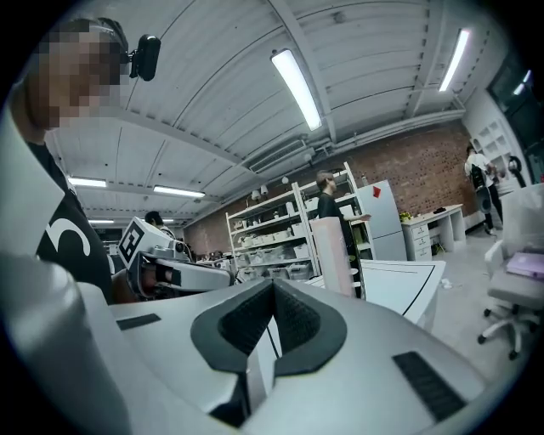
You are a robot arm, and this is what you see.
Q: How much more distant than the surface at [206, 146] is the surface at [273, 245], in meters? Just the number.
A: 0.92
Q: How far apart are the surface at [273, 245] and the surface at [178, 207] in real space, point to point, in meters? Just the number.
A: 4.05
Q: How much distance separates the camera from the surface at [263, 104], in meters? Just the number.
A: 1.53
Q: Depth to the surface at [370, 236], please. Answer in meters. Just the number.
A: 1.77
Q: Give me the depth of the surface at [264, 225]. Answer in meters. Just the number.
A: 3.00
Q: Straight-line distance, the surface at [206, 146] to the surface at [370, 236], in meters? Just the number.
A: 3.13
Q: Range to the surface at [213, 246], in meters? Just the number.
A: 4.78
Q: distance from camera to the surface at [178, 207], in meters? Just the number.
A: 4.27
